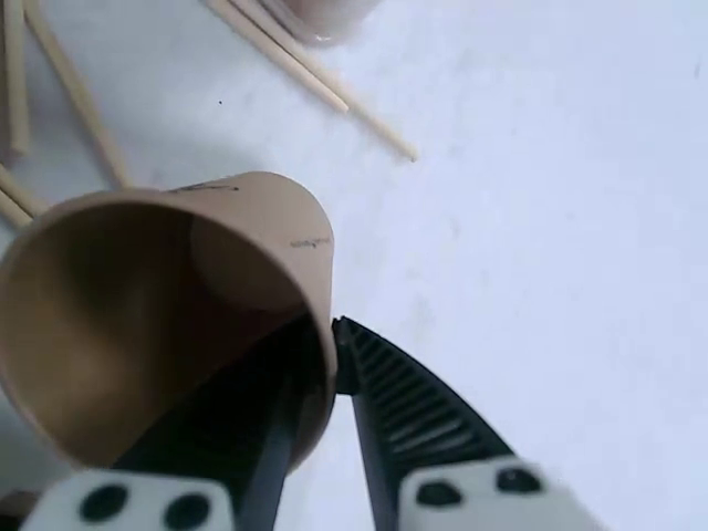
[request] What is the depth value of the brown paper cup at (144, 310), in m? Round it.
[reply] 0.15m
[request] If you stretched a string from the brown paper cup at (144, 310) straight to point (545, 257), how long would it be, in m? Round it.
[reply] 0.19m
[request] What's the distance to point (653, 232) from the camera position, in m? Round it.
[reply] 0.27m
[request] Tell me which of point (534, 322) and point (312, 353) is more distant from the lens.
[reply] point (534, 322)
